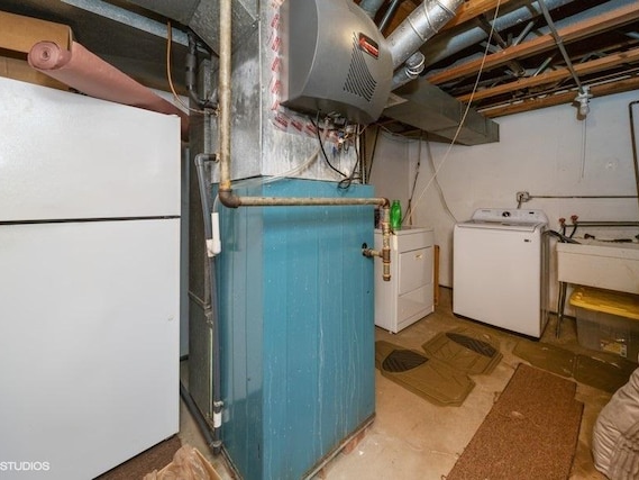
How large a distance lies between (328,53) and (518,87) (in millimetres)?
2189

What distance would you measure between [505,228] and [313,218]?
7.52ft

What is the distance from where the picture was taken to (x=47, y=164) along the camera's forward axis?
3.34 ft

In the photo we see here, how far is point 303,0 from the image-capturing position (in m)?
0.97

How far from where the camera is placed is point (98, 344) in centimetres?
116

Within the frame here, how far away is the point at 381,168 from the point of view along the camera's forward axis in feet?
11.9

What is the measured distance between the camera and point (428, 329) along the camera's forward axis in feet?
9.14

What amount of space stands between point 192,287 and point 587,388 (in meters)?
2.77

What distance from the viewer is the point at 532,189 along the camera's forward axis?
3079 millimetres

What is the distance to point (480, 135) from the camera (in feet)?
9.84

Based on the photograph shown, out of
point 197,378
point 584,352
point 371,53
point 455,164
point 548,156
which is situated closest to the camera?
point 371,53

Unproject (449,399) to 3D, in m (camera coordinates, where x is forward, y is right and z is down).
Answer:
(1.79, 0.86, 1.05)

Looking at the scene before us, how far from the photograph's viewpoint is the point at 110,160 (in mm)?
1142

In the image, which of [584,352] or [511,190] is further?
[511,190]

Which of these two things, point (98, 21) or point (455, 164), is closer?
point (98, 21)

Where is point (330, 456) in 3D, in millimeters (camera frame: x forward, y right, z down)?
(1309, 53, 1059)

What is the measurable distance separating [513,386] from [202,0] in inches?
112

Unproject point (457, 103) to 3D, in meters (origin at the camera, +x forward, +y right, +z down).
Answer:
(2.42, 1.23, -1.21)

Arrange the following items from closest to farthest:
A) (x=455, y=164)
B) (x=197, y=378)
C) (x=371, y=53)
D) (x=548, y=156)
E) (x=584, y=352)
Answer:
(x=371, y=53) < (x=197, y=378) < (x=584, y=352) < (x=548, y=156) < (x=455, y=164)

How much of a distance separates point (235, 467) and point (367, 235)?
4.26 feet

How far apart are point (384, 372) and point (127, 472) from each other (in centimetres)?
165

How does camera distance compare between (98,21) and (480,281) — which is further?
(480,281)

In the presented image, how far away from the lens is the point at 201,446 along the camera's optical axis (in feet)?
4.66
